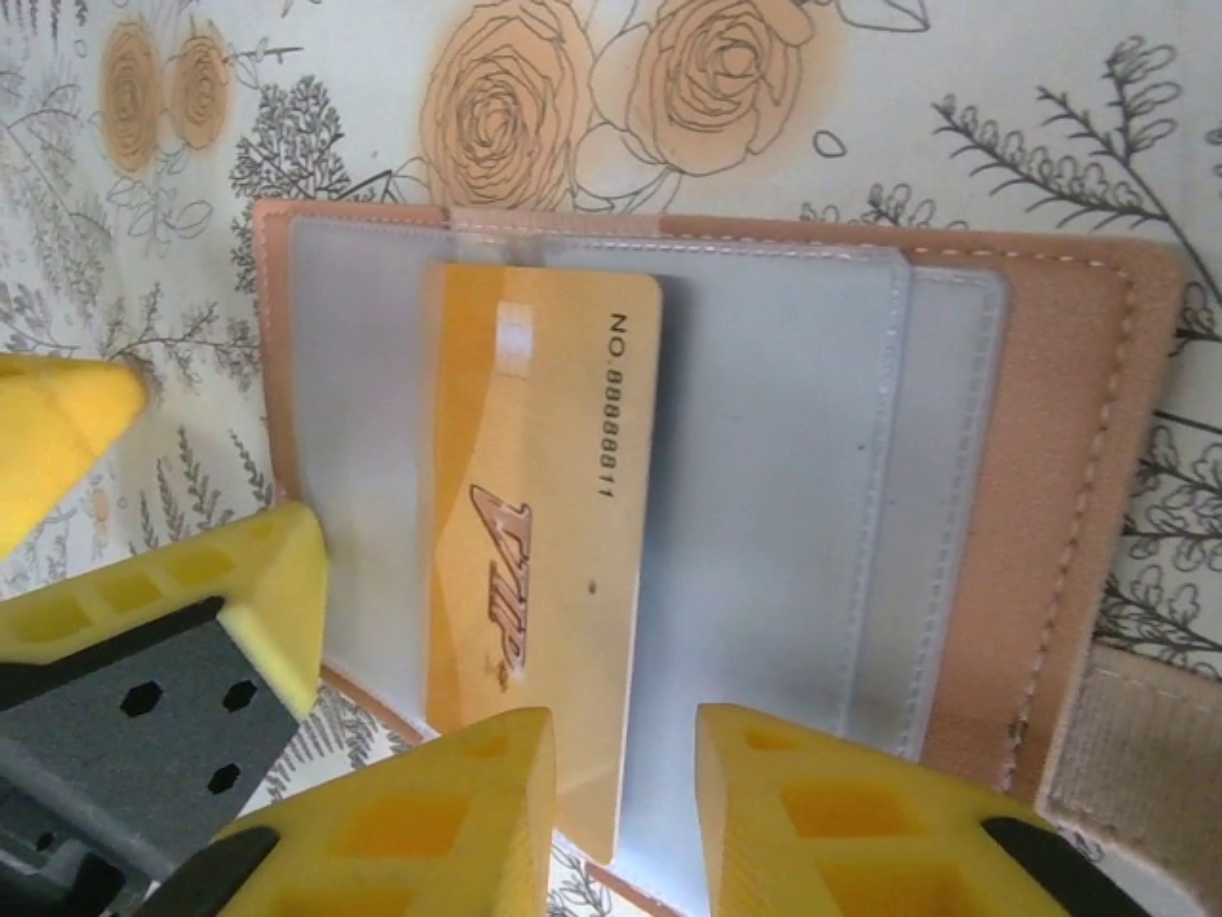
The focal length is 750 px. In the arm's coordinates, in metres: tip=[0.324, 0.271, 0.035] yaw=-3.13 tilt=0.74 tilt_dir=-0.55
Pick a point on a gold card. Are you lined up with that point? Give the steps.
Gold card: at (545, 572)
Where the gripper would land if lowered vertically: (713, 688)
Offset right in the picture ≈ -0.023 m
Offset up in the picture ≈ 0.017 m
Picture right, in the arm's axes = (cos(yaw), sin(yaw)) = (cos(-3.13), sin(-3.13)) = (-1.000, -0.012)
Picture up, in the arm's axes = (-sin(yaw), cos(yaw)) = (0.012, -1.000)
Move = offset right × picture right + offset up × picture up = -0.023 × (-1.000, -0.012) + 0.017 × (0.012, -1.000) = (0.023, -0.017) m
Goal = tip + move = (0.324, 0.271) + (0.023, -0.017) = (0.347, 0.254) m
Length of the move = √(0.023² + (-0.017)²) = 0.029 m
Lined up (within 0.02 m)? 0.029 ≥ 0.02, so no
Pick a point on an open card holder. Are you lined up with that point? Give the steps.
Open card holder: at (1070, 476)
Where the gripper would land if lowered vertically: (713, 688)
Offset right in the picture ≈ 0.045 m
Offset up in the picture ≈ 0.033 m
Picture right, in the arm's axes = (cos(yaw), sin(yaw)) = (cos(-3.13), sin(-3.13)) = (-1.000, -0.012)
Picture up, in the arm's axes = (-sin(yaw), cos(yaw)) = (0.012, -1.000)
Move = offset right × picture right + offset up × picture up = 0.045 × (-1.000, -0.012) + 0.033 × (0.012, -1.000) = (-0.045, -0.034) m
Goal = tip + move = (0.324, 0.271) + (-0.045, -0.034) = (0.279, 0.237) m
Length of the move = √((-0.045)² + (-0.034)²) = 0.056 m
Lined up (within 0.02 m)? 0.056 ≥ 0.02, so no
